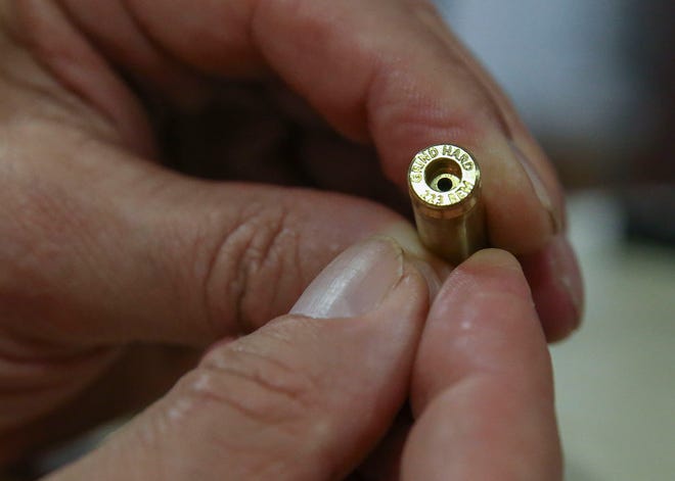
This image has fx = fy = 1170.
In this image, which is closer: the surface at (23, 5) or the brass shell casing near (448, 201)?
the brass shell casing near (448, 201)
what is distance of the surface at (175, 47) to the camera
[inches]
7.7 in
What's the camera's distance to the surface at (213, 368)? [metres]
0.142 m
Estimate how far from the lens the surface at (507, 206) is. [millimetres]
169 mm
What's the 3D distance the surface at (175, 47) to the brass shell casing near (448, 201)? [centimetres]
6.7 cm
